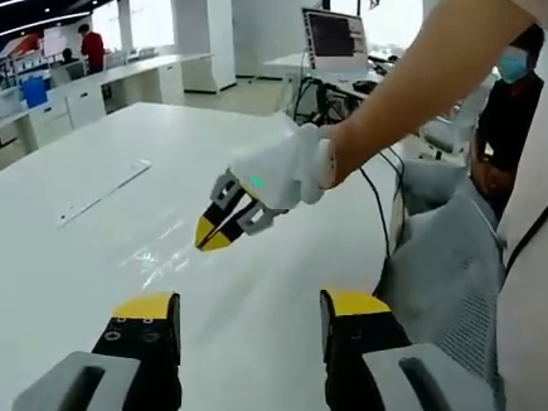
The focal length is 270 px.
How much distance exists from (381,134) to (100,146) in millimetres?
840

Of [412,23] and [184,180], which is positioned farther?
[412,23]

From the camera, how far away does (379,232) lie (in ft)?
1.482

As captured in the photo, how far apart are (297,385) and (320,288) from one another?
14.6 cm

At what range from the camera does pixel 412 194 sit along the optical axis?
41.69 inches

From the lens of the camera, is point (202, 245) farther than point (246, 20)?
No

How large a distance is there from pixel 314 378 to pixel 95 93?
9.116ft

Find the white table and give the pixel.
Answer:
(1, 271)

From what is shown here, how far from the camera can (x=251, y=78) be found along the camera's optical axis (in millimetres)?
4749

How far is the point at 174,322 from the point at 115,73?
3.389 m

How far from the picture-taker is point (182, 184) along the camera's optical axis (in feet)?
1.875

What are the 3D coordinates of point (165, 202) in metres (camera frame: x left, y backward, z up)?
(0.220, -0.516, 0.003)

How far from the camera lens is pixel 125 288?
343mm

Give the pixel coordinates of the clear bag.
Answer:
(159,251)

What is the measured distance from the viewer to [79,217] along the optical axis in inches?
17.99

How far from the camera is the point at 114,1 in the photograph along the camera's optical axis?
4.027 m

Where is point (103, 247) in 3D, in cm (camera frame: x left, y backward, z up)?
(29.7, -40.2, -8.5)

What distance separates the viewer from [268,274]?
386 mm

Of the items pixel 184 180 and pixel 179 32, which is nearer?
pixel 184 180
